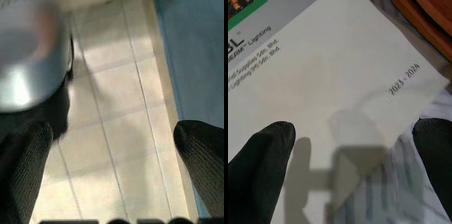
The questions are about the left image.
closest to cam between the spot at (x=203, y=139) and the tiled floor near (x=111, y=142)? the spot at (x=203, y=139)
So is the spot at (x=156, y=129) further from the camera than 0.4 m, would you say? yes
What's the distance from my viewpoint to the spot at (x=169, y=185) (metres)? approximately 0.947 m
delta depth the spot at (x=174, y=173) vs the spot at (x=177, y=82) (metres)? approximately 0.207 m
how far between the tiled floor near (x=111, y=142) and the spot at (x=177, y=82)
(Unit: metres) approximately 0.342 m
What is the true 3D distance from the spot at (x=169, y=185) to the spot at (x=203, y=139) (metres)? approximately 0.945 m
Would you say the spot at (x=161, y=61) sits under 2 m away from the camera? yes
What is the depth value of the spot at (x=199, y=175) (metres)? approximately 0.085 m
